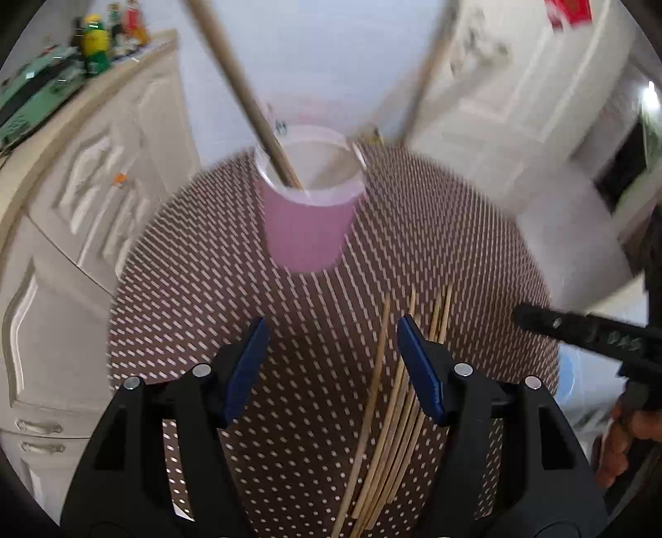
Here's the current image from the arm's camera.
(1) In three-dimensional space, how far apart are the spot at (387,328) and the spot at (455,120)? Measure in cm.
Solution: 80.2
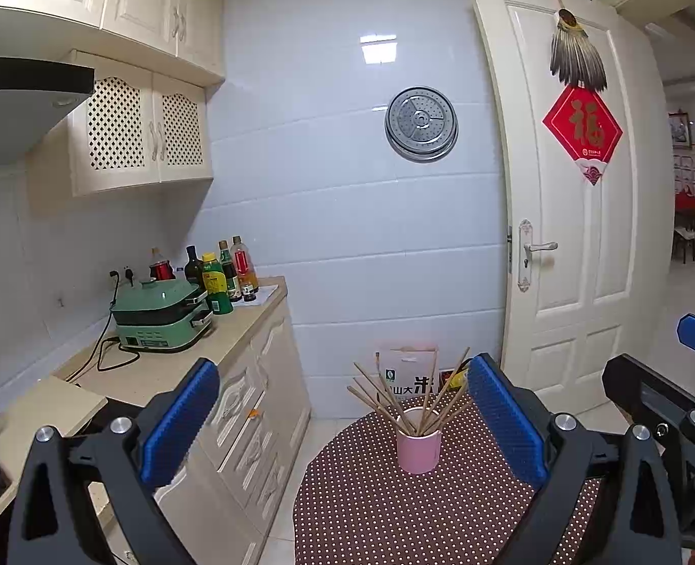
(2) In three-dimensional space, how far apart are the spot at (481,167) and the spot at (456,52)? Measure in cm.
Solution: 46.7
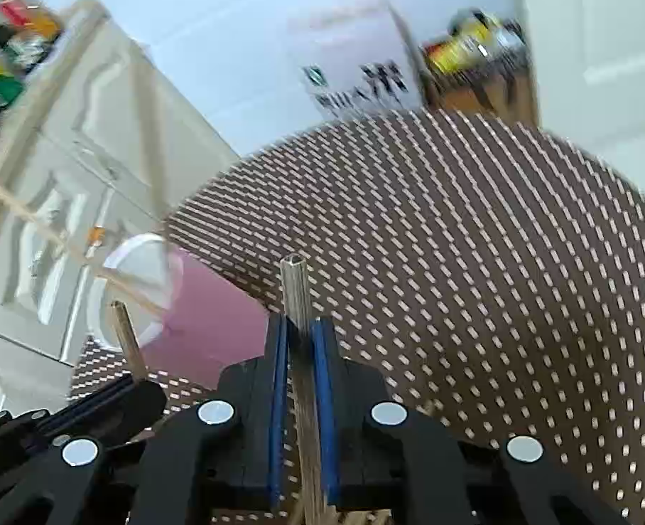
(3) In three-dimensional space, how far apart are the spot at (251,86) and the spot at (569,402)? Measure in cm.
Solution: 103.7
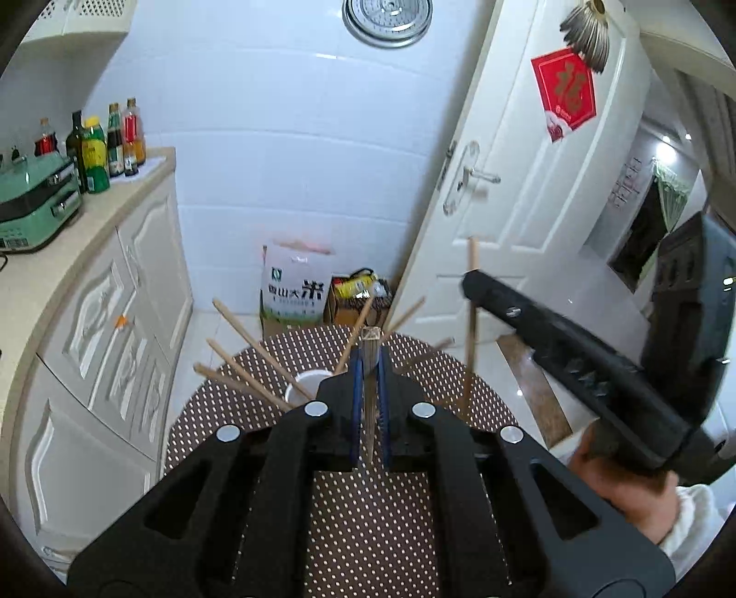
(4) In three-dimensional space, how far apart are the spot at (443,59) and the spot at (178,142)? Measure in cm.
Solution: 84.6
